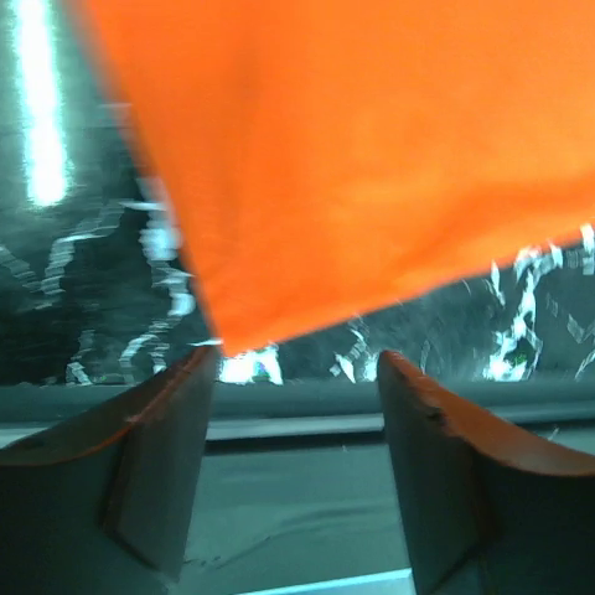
[INFO] distance camera to the orange cloth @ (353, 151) (centimetres): 16.0
[INFO] lateral correction for the orange cloth: right
